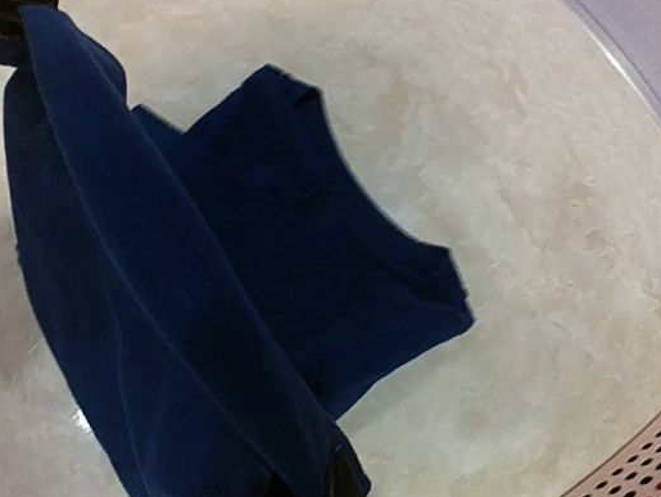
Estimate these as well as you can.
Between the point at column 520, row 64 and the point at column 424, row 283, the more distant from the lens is the point at column 520, row 64.
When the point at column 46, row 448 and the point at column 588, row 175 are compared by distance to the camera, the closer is the point at column 46, row 448.
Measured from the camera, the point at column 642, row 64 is 12 in away.
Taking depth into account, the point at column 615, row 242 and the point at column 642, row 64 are 7 in apart.
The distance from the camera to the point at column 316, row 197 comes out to 11 in.
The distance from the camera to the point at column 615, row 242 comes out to 11 in.
